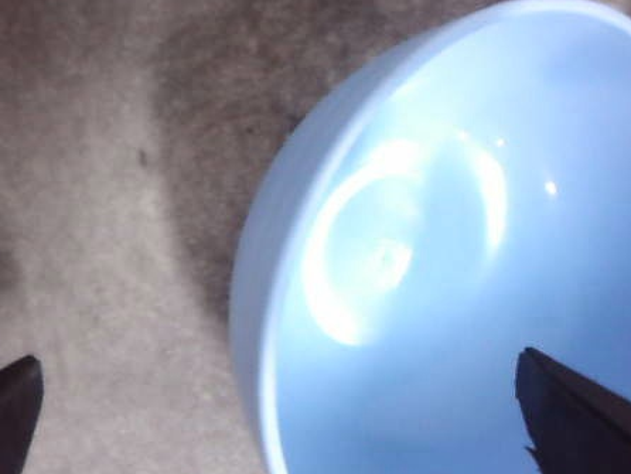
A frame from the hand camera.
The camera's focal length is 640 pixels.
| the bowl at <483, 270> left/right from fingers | 6.1 cm right |
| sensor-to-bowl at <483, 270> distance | 20.0 cm |
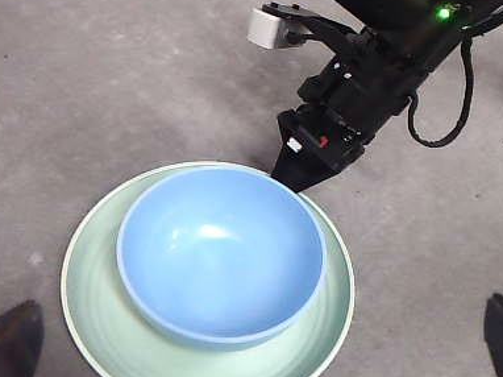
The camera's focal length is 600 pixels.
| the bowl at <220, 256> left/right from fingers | 3.5 cm left |
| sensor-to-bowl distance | 44.3 cm |
